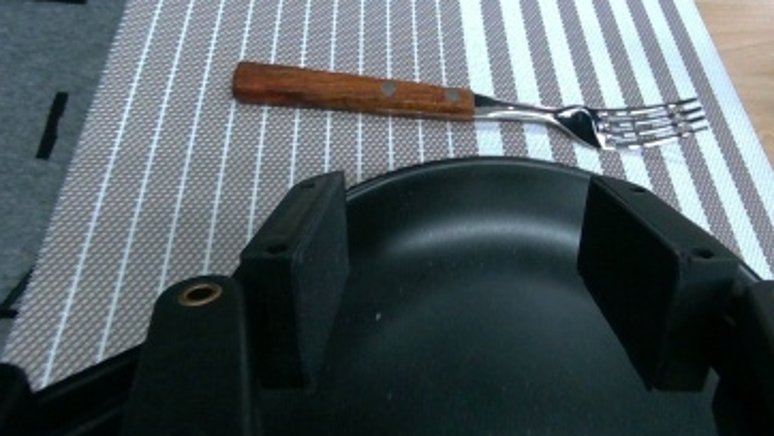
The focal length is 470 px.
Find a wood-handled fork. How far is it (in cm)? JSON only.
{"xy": [270, 84], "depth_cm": 18.3}
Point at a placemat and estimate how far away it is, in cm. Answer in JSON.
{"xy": [529, 24], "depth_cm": 24.2}
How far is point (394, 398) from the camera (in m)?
0.139
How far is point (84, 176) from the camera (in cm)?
16.3
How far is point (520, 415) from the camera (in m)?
0.143
